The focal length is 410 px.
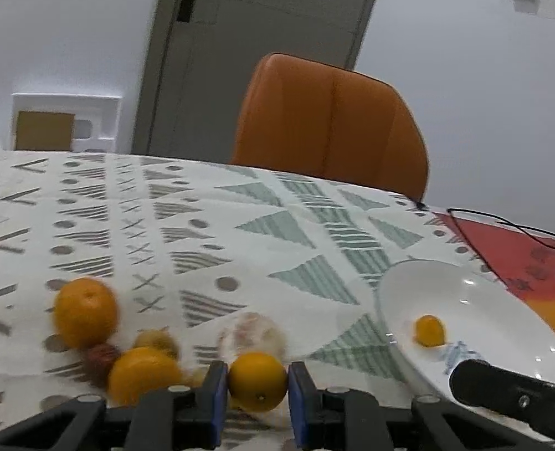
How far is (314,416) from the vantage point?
95mm

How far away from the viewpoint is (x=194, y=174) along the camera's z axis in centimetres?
48.3

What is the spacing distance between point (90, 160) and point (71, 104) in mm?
1199

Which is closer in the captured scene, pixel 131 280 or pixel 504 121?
pixel 131 280

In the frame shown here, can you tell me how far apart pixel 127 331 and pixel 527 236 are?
763mm

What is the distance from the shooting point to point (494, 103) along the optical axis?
1039 mm

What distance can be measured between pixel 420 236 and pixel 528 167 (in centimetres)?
65.8

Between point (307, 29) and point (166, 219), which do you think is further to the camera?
point (307, 29)

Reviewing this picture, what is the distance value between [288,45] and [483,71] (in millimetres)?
833

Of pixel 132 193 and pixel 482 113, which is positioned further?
pixel 482 113

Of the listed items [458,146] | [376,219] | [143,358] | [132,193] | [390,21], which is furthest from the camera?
[390,21]

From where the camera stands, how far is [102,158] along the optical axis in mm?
465

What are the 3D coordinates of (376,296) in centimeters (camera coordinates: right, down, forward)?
(7.1, 4.9, 28.3)

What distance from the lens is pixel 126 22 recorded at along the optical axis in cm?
137.0

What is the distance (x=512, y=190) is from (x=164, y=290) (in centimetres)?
101.0

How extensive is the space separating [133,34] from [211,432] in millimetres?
1625

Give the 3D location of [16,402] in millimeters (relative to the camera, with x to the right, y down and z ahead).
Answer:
(-136, 89, 168)

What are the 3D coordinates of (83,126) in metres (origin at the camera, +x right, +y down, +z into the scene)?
(-0.761, -0.413, 1.479)

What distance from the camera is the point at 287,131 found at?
0.770m

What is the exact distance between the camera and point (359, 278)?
0.368 metres

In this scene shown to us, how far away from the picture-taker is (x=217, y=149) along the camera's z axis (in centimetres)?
174.4

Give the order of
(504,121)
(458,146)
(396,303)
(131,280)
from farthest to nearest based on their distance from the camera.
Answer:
(458,146) > (504,121) > (396,303) > (131,280)

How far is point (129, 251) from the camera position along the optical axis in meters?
0.305
